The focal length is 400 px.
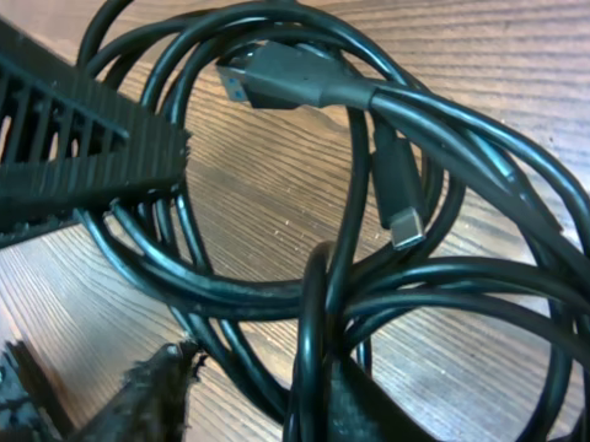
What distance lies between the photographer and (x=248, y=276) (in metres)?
0.289

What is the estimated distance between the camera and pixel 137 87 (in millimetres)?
401

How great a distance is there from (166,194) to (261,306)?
0.125 ft

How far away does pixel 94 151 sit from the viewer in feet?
0.311

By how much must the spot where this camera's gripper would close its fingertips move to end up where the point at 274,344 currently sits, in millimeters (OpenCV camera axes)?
(-6, 49, 175)

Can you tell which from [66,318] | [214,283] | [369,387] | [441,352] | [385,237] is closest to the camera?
[369,387]

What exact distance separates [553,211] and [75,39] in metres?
0.556

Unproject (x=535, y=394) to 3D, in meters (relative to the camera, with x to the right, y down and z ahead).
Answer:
(0.110, 0.080, 0.192)

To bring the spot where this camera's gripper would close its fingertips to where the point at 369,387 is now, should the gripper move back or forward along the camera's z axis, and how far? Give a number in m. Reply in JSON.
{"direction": "back", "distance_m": 0.023}

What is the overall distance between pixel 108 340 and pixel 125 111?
1.106 ft

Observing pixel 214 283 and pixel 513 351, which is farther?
pixel 513 351

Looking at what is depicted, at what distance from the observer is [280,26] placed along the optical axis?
116 mm

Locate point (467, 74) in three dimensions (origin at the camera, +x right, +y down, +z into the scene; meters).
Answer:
(0.094, -0.081, 0.227)

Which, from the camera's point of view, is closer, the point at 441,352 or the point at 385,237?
the point at 441,352

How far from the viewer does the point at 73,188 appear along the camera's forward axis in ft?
0.279

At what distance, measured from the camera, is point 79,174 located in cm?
8.7

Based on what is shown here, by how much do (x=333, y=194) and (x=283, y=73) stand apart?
6.07 inches

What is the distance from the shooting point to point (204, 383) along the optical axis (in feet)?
0.976

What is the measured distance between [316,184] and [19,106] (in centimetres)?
19.8

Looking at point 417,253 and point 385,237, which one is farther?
point 385,237

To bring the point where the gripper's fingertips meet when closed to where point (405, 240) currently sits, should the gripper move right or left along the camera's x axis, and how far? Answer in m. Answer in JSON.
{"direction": "right", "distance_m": 0.034}

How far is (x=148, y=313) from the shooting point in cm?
34.3

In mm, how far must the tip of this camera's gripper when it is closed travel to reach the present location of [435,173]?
67

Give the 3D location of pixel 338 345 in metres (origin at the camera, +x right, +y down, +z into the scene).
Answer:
(0.010, 0.029, 0.092)

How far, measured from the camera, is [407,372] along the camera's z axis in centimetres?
22.2

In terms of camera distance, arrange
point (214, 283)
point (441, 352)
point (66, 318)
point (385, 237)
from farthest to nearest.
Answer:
point (66, 318) → point (385, 237) → point (441, 352) → point (214, 283)

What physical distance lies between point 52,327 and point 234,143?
314mm
